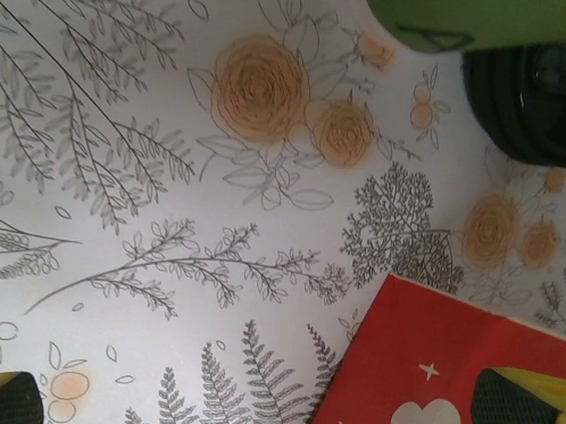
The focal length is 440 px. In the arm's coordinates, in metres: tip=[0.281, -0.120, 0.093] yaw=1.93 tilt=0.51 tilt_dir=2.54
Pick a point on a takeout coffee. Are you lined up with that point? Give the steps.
Takeout coffee: at (538, 107)
Going straight down, the gripper lands at: (163, 289)
Error right in the image: about 0.166 m
Error up in the image: about 0.068 m
Image right, in the arm's axes = (cos(yaw), sin(yaw)) = (cos(1.93), sin(1.93)) = (-0.352, 0.936)
Image up, in the arm's axes = (-sin(yaw), cos(yaw)) = (-0.936, -0.352)
Move = error right * image right + error up * image up = 0.166 * (-0.352, 0.936) + 0.068 * (-0.936, -0.352) = (-0.122, 0.131) m
Goal = tip + move = (0.281, -0.120) + (-0.122, 0.131) = (0.159, 0.011) m
Distance to move = sqrt((-0.122)^2 + 0.131^2) = 0.179 m
Lined up (within 0.02 m)? 0.179 >= 0.02, so no
